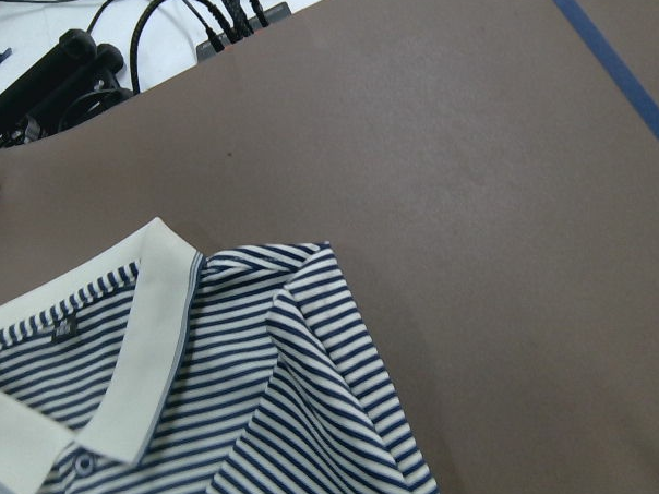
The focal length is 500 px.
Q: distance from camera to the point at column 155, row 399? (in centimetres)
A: 25.9 cm
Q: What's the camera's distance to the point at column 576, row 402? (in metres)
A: 0.223 m
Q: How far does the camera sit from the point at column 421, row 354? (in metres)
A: 0.247 m
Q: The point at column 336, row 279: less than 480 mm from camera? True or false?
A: true
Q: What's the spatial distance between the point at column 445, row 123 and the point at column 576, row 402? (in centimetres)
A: 15.7 cm
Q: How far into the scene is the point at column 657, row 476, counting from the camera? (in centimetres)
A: 20.7 cm
